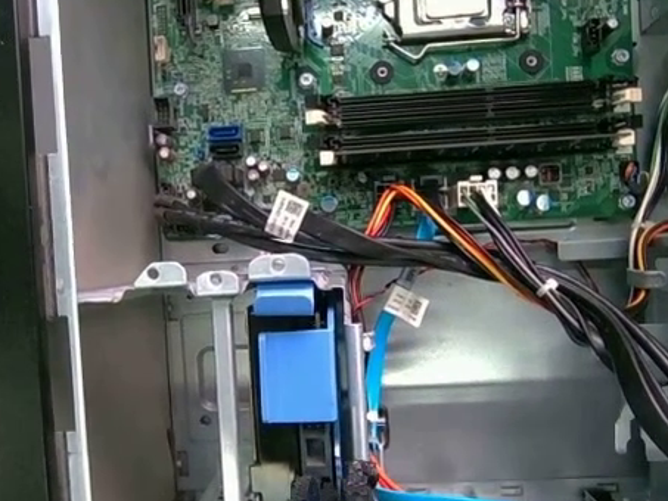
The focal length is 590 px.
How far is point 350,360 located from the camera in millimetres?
175

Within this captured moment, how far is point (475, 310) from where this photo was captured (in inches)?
12.61

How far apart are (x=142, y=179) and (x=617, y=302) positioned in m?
0.250

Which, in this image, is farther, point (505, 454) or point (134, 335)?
point (505, 454)

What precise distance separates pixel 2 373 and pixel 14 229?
0.126 feet

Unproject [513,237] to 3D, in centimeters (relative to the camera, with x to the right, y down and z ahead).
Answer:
(7.6, -0.5, 25.3)

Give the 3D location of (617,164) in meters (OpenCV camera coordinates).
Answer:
(0.142, -0.043, 0.303)

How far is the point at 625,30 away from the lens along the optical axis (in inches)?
11.90

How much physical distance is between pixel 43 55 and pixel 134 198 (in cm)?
11.9

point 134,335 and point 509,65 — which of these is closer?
point 134,335

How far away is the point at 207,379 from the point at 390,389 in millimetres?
101

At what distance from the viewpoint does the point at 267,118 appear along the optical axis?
11.96 inches

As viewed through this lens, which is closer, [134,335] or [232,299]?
[232,299]

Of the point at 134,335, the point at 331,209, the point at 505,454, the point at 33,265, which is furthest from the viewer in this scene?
the point at 505,454

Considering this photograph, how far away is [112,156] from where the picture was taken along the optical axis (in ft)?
0.788

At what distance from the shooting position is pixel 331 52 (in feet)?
0.993

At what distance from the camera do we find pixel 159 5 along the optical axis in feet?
0.999

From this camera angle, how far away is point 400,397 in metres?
0.320

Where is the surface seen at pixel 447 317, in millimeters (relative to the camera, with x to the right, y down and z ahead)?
(61, 37, 320)

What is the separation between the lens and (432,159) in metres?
0.293

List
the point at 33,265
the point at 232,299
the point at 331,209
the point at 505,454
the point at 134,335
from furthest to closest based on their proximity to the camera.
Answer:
the point at 505,454
the point at 331,209
the point at 134,335
the point at 232,299
the point at 33,265

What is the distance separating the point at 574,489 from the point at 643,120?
198 millimetres

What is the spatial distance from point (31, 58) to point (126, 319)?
13.4 cm
